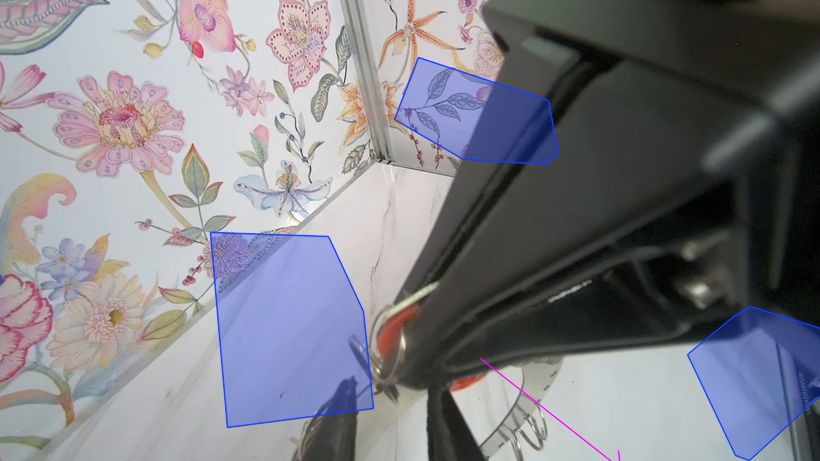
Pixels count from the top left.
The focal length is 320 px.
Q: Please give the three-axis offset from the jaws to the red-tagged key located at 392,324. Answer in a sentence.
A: Your fingertips get to the red-tagged key located at 392,324 if you move the hand 0.1 cm right, 2.9 cm up and 0.1 cm back.
